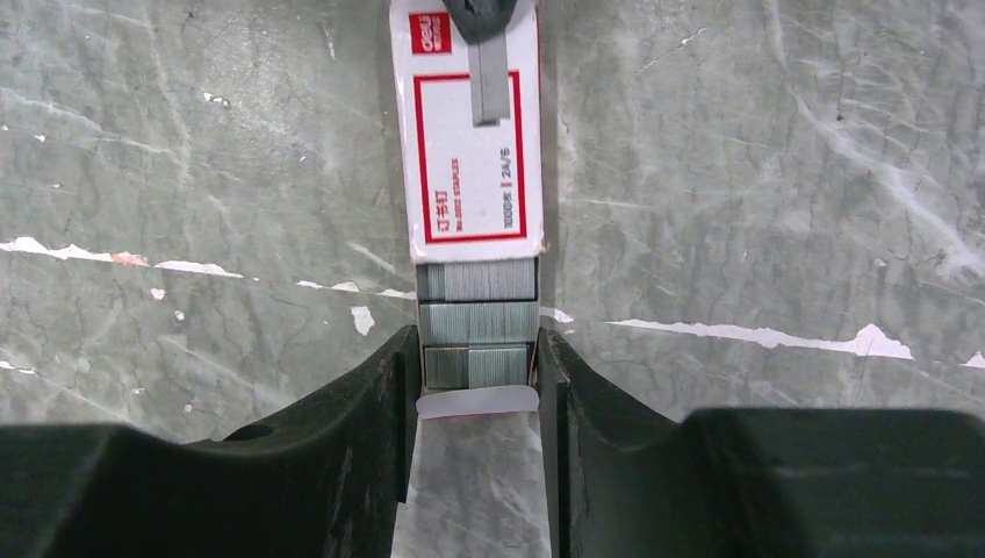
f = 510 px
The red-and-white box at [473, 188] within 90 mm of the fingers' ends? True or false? True.
